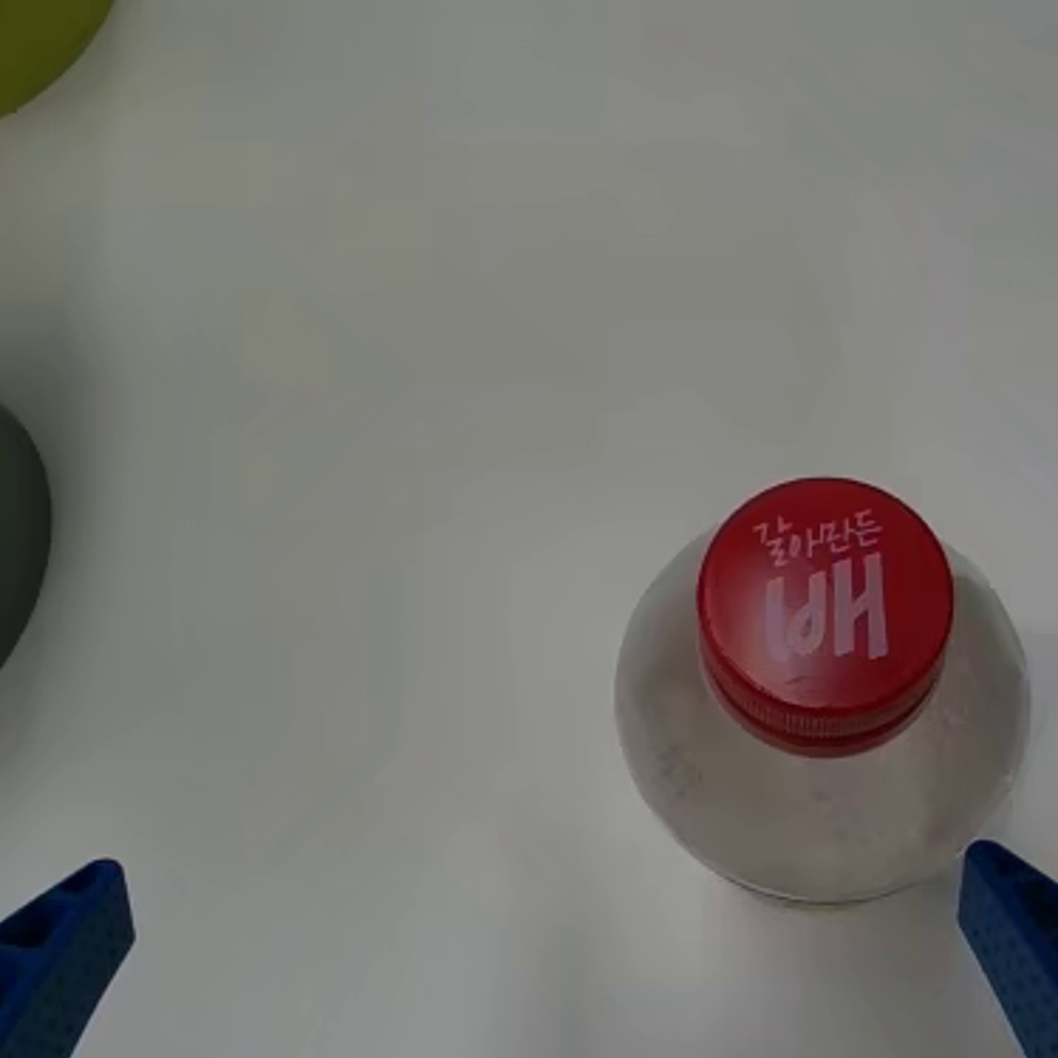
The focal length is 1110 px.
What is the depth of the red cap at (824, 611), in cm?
13.9
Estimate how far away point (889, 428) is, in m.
0.348
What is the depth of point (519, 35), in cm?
42.6
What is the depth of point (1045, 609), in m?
0.322
